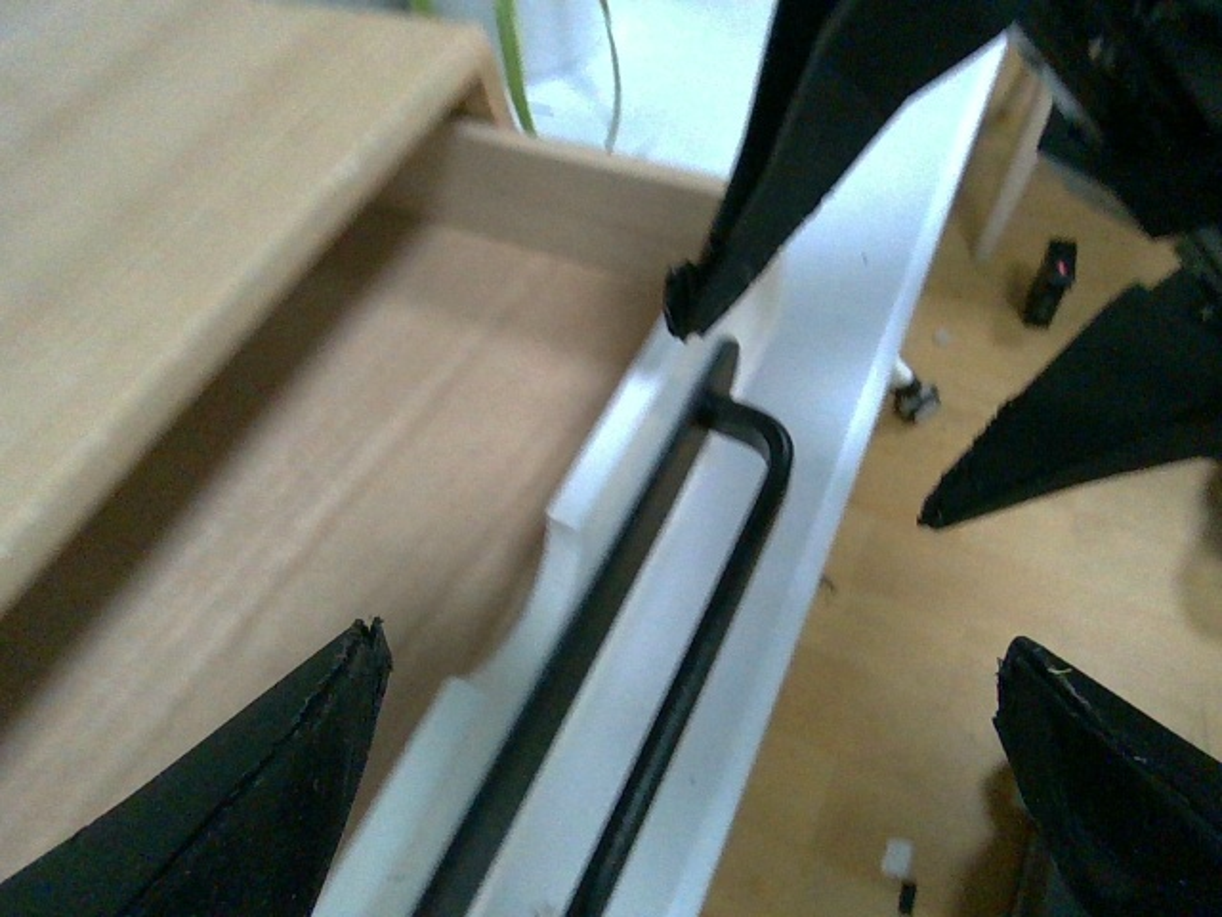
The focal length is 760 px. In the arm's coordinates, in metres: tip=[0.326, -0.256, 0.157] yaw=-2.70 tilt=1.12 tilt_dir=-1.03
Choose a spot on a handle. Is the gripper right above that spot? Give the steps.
Handle: pixel (722, 415)
Spot straight below the gripper: (726, 804)
Offset right in the picture ≈ 0.009 m
Offset up in the picture ≈ 0.093 m
Picture right, in the arm's axes = (cos(yaw), sin(yaw)) = (cos(-2.70), sin(-2.70)) = (-0.904, -0.427)
Picture up, in the arm's axes = (-sin(yaw), cos(yaw)) = (0.427, -0.904)
Move = offset right * picture right + offset up * picture up = 0.009 * (-0.904, -0.427) + 0.093 * (0.427, -0.904) = (0.032, -0.088) m
Target = tip + move = (0.326, -0.256) + (0.032, -0.088) = (0.358, -0.344) m
Length of the move = sqrt(0.032^2 + (-0.088)^2) = 0.094 m
Lined up (within 0.02 m)? 0.094 >= 0.02, so no
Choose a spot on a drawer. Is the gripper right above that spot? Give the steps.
Drawer: pixel (367, 469)
Spot straight below the gripper: (726, 804)
Offset right in the picture ≈ -0.121 m
Offset up in the picture ≈ 0.115 m
Picture right, in the arm's axes = (cos(yaw), sin(yaw)) = (cos(-2.70), sin(-2.70)) = (-0.904, -0.427)
Picture up, in the arm's axes = (-sin(yaw), cos(yaw)) = (0.427, -0.904)
Move = offset right * picture right + offset up * picture up = -0.121 * (-0.904, -0.427) + 0.115 * (0.427, -0.904) = (0.158, -0.052) m
Target = tip + move = (0.326, -0.256) + (0.158, -0.052) = (0.484, -0.308) m
Length of the move = sqrt(0.158^2 + (-0.052)^2) = 0.166 m
Lined up (within 0.02 m)? 0.166 >= 0.02, so no
